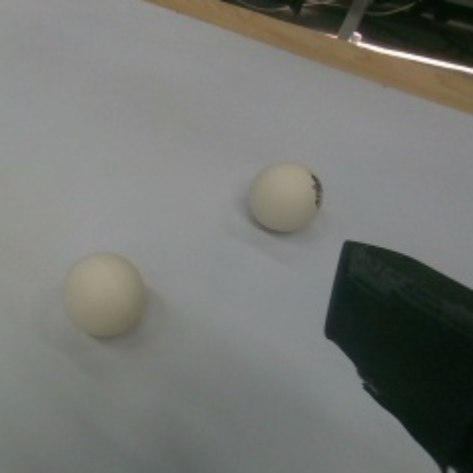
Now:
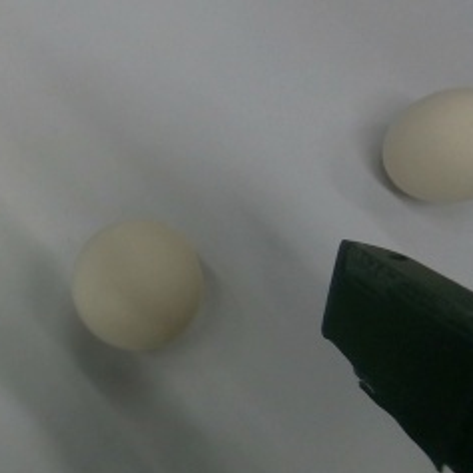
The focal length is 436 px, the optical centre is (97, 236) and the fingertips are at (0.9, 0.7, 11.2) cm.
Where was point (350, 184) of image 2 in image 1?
[236, 230]
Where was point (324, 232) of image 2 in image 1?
[227, 260]
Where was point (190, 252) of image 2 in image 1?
[137, 273]
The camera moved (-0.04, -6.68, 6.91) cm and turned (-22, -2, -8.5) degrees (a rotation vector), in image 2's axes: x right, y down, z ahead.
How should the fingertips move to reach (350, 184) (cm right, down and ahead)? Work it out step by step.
Match in image 1: (236, 230)
Lens distortion: small
With the camera's turn undone = (236, 230) rotated by (22, 2, 8.5) degrees = (277, 77)
Shift in y = 77 - 184 = -107 px
Pixels from centre = 77 - 236 = -159 px
Depth = (focal length * move down - pixels from centre * move ahead) / shift = (436 * (-6.68) - (-159) * 6.91) / (-107) = (-2912.48 - (-1098.69)) / (-107) = -1813.79 / (-107) = 17.0 cm
Right of the camera = (x - centre x) * depth / focal length = (350 - 97) * 17.0 / 436 = 9.9 cm
Down from the camera = (y - centre y) * depth / focal length = (184 - 236) * 17.0 / 436 = -2.0 cm
Offset = (right, down, depth) - fingertips = (9.9, -2.0, 17.0) - (0.9, 0.7, 11.2) = (9.0, -2.7, 5.8) cm
Would closing now pinch that exact spot? no
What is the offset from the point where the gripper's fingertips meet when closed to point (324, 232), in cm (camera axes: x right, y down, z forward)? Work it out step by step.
Match in image 1: (227, 260)
Lens distortion: small
With the camera's turn undone = (227, 260) rotated by (22, 2, 8.5) degrees = (258, 109)
Shift in y = 109 - 232 = -123 px
Pixels from centre = 109 - 236 = -127 px
Depth = (focal length * move down - pixels from centre * move ahead) / shift = (436 * (-6.68) - (-127) * 6.91) / (-123) = (-2912.48 - (-877.57)) / (-123) = -2034.91 / (-123) = 16.5 cm
Right of the camera = (x - centre x) * depth / focal length = (324 - 97) * 16.5 / 436 = 8.6 cm
Down from the camera = (y - centre y) * depth / focal length = (232 - 236) * 16.5 / 436 = -0.2 cm
Offset = (right, down, depth) - fingertips = (8.6, -0.2, 16.5) - (0.9, 0.7, 11.2) = (7.7, -0.9, 5.3) cm
Would closing now pinch that exact spot? no
